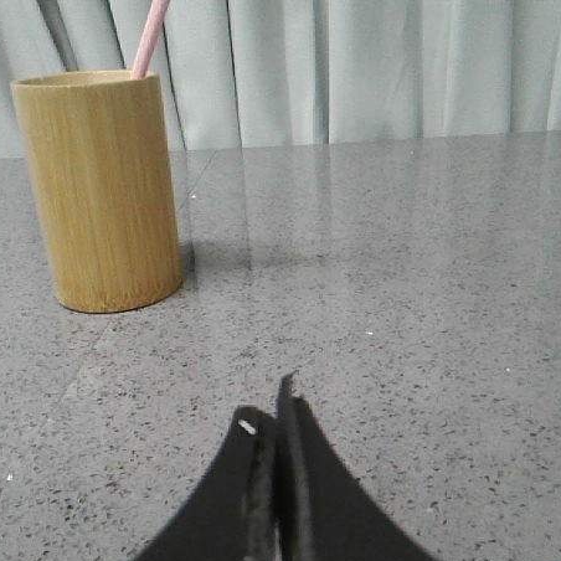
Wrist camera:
Operator: What width must the gripper clear to close on the cylinder?
1: 3.0 inches 2: 5.2 inches
Robot: 1
Operator: The cylinder length?
1: 1.6 inches 2: 5.9 inches 3: 0.8 inches 4: 3.1 inches
Robot: 2
Operator: How much distance separates the camera from the cylinder?
1: 4.4 inches 2: 13.1 inches 3: 6.4 inches 4: 9.1 inches
Robot: 2
Operator: How far off is the chopstick from whoever took this picture?
1: 12.8 inches 2: 8.2 inches 3: 19.9 inches 4: 30.9 inches
Robot: 1
